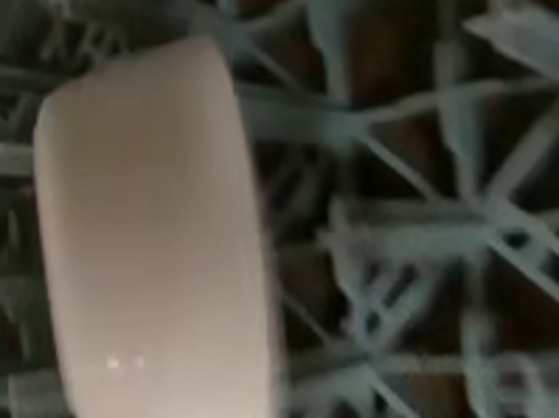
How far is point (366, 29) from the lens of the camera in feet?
0.958

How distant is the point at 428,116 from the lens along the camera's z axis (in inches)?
11.15

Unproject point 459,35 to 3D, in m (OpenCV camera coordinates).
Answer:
(0.049, -0.049, 0.275)

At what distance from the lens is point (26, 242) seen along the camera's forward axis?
385mm

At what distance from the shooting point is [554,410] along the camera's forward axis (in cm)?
25.9

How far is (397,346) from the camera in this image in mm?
286

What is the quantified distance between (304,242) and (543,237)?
0.248 ft

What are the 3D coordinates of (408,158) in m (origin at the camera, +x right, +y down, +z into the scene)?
(0.037, -0.015, 0.285)

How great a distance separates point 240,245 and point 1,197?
209 mm

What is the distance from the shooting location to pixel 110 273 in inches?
8.92

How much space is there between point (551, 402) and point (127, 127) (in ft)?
0.450

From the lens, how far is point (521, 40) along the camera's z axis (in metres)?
0.257

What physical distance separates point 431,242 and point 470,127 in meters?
0.034

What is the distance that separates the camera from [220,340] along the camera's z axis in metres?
0.212

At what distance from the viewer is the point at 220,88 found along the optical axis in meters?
0.214

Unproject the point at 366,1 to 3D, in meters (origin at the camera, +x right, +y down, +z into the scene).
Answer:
(0.025, -0.062, 0.289)

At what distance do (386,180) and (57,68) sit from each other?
14.7 centimetres
